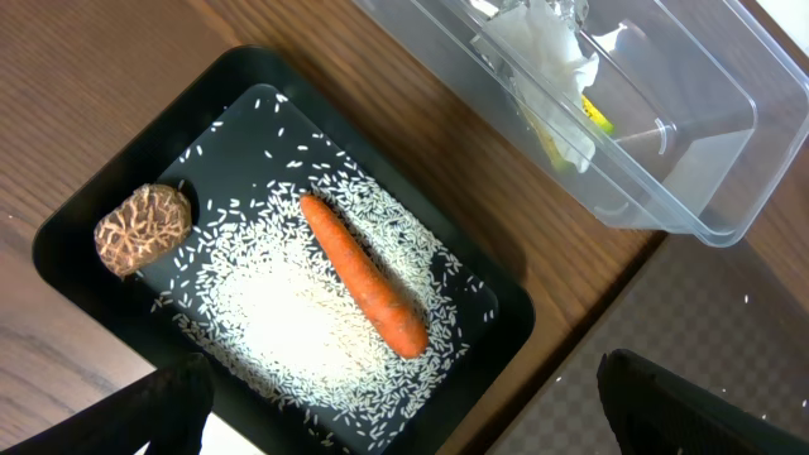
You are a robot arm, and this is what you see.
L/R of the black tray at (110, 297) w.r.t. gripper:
Left
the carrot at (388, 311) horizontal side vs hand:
Left
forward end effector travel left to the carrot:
15 cm
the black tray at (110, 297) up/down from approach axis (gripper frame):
8 cm down
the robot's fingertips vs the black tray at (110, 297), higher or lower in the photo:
Lower
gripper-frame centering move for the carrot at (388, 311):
1 cm left, 10 cm down
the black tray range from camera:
27 cm
